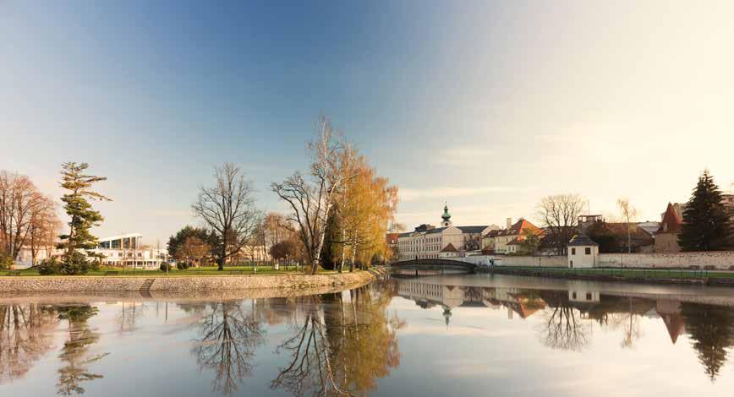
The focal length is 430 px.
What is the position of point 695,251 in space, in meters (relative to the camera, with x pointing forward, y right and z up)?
(46.22, 35.44, -5.70)

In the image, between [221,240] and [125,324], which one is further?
[221,240]

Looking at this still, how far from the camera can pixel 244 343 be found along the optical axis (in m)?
13.6

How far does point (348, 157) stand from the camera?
38.9 m

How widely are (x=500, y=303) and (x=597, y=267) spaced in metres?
37.1

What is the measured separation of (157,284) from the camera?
1256 inches

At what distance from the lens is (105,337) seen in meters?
14.3

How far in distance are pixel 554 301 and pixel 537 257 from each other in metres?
43.9

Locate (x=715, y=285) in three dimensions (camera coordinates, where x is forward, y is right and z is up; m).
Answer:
(36.19, 29.46, -7.39)

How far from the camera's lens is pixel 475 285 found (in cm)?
4278

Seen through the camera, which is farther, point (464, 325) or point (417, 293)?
point (417, 293)

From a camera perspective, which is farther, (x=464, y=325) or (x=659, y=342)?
(x=464, y=325)

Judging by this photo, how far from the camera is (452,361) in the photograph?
11.4 meters

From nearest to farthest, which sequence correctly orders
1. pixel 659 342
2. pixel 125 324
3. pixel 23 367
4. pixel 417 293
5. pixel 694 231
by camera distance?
1. pixel 23 367
2. pixel 659 342
3. pixel 125 324
4. pixel 417 293
5. pixel 694 231

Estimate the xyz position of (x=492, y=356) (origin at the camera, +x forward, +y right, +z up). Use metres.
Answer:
(12.10, 3.55, -4.45)

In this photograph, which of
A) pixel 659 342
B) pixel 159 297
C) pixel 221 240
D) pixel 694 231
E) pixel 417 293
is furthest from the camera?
pixel 221 240

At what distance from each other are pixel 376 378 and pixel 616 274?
4660 cm

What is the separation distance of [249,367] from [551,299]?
23.1 m

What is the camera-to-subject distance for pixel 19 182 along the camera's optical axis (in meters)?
45.7

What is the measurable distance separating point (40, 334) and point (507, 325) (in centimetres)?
1724

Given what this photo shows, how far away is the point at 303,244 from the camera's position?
57156mm

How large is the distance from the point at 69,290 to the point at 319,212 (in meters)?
19.4

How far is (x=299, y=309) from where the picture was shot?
21.3 metres
